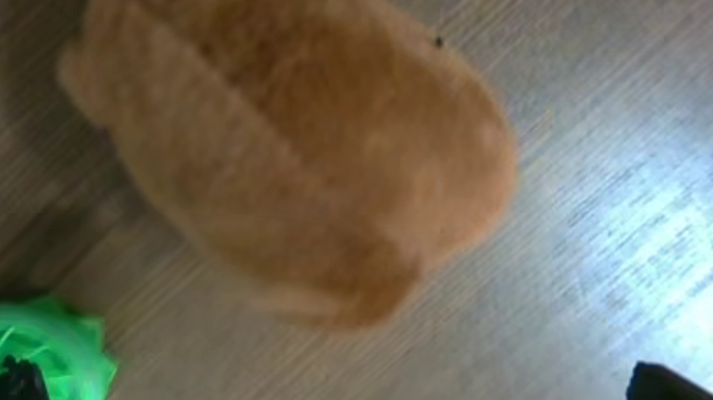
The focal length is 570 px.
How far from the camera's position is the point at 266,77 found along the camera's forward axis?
0.335ft

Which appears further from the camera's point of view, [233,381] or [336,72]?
[233,381]

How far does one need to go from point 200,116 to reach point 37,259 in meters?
0.113

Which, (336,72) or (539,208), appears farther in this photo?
(539,208)

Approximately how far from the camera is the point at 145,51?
0.108 metres

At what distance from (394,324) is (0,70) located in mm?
153

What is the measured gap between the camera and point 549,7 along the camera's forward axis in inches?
7.41

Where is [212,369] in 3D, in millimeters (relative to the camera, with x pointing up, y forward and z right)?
(-58, 192, -50)

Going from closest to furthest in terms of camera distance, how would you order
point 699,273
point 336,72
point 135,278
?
point 336,72, point 135,278, point 699,273

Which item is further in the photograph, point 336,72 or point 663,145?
point 663,145

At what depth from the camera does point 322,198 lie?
0.105 meters

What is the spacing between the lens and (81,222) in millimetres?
181

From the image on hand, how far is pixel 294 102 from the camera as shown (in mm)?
102

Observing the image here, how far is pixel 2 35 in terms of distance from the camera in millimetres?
171

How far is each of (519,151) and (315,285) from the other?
0.104 meters

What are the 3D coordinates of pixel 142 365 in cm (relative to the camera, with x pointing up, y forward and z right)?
(-5.7, 18.9, -7.3)

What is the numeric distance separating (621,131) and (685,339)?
0.079 m

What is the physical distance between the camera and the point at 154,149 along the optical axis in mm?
111

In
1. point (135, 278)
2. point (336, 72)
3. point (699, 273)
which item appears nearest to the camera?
point (336, 72)

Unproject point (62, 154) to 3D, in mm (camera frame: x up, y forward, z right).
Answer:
(15, 178, -96)

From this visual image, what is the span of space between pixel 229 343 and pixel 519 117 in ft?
0.406

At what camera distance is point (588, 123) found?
19.5 centimetres
